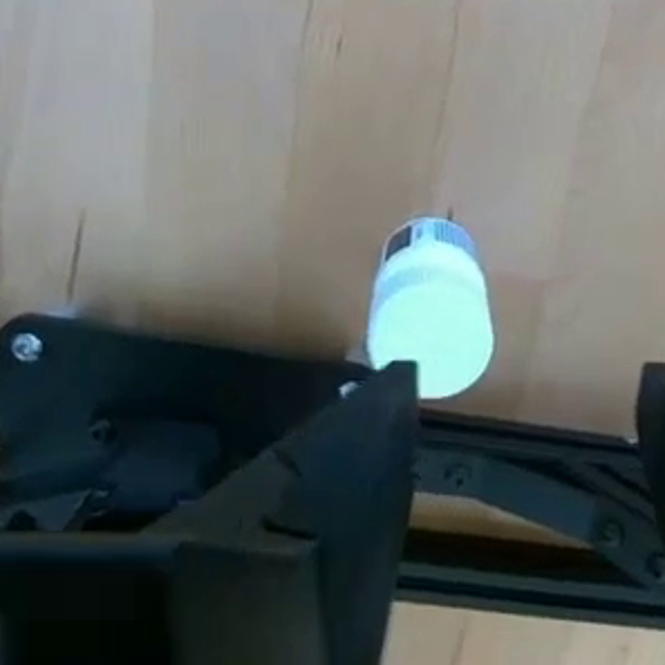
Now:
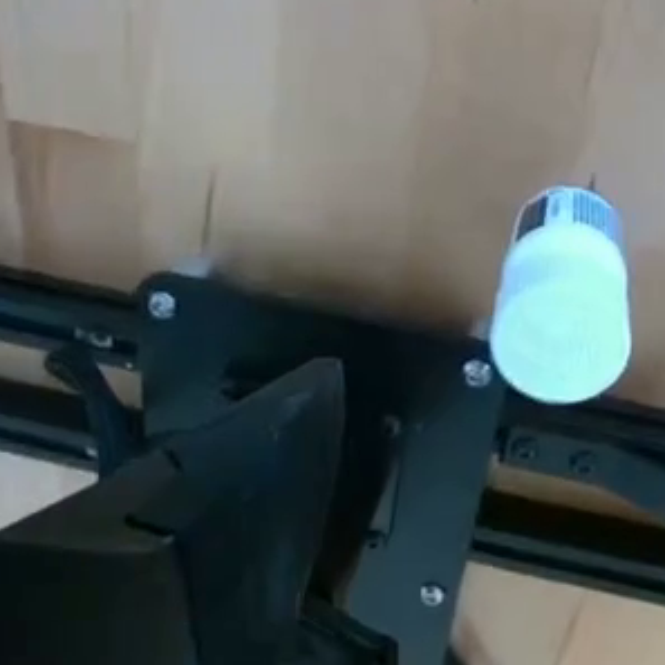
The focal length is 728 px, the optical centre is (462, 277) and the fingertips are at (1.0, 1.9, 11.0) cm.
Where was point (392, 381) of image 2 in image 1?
[267, 412]
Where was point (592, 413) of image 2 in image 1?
[462, 430]
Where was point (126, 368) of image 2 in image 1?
out of view
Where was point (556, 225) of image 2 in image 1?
[422, 245]
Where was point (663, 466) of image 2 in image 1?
[535, 473]
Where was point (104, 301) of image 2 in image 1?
out of view
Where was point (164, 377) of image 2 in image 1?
[26, 425]
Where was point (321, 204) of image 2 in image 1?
[192, 243]
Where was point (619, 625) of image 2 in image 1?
[500, 644]
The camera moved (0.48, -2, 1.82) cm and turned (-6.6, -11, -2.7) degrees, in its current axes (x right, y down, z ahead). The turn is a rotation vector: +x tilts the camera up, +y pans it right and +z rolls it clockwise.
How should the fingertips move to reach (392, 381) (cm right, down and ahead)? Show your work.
In image 1: (267, 412)
Lens distortion: small
Corrected for the turn = (267, 412) rotated by (6.6, 11, 2.7) degrees = (409, 318)
Shift in y = 318 - 381 = -63 px
Pixels from centre = 318 - 277 = 41 px
Depth = (focal length · move down - pixels from centre · move ahead) / shift = (728 · (-2) - 41 · 1.82) / (-63) = (-1456 - 74.62) / (-63) = -1530.62 / (-63) = 24.3 cm
Right of the camera = (x - centre x) · depth / focal length = (392 - 462) · 24.3 / 728 = -2.3 cm
Down from the camera = (y - centre y) · depth / focal length = (381 - 277) · 24.3 / 728 = 3.5 cm
From the fingertips = (right, down, depth) - fingertips = (-2.3, 3.5, 24.3) - (1.0, 1.9, 11.0) = (-3.3, 1.6, 13.3) cm
Would closing now pinch that exact spot? no
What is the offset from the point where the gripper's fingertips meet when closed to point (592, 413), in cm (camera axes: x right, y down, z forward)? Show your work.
In image 1: (462, 430)
Lens distortion: small
Corrected for the turn = (462, 430) rotated by (6.6, 11, 2.7) degrees = (597, 349)
Shift in y = 349 - 413 = -64 px
Pixels from centre = 349 - 277 = 72 px
Depth = (focal length · move down - pixels from centre · move ahead) / shift = (728 · (-2) - 72 · 1.82) / (-64) = (-1456 - 131.04) / (-64) = -1587.04 / (-64) = 24.8 cm
Right of the camera = (x - centre x) · depth / focal length = (592 - 462) · 24.8 / 728 = 4.4 cm
Down from the camera = (y - centre y) · depth / focal length = (413 - 277) · 24.8 / 728 = 4.6 cm
From the fingertips = (right, down, depth) - fingertips = (4.4, 4.6, 24.8) - (1.0, 1.9, 11.0) = (3.4, 2.7, 13.8) cm
Would closing now pinch that exact spot? no
